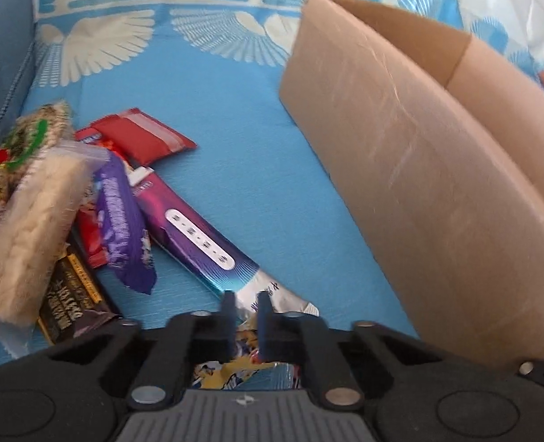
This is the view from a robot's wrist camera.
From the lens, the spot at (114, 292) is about 18.2 centimeters away.
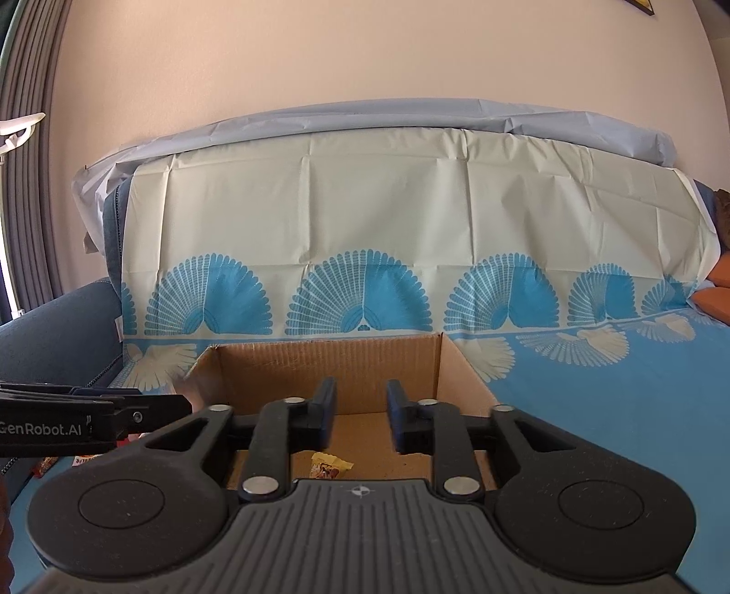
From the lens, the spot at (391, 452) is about 34.1 centimeters away.
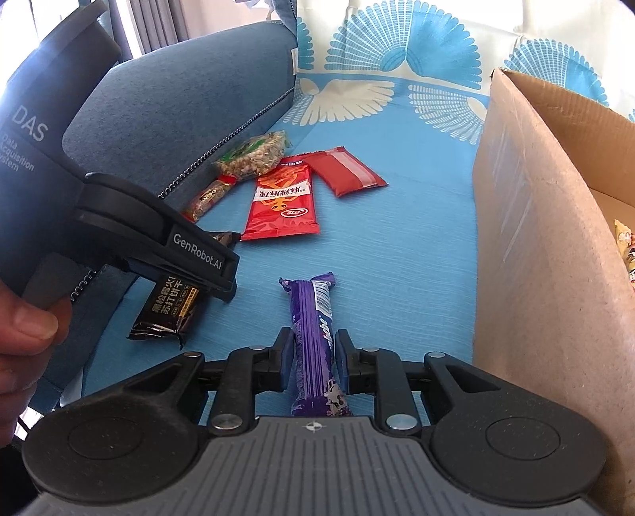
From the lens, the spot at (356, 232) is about 24.5 centimeters away.
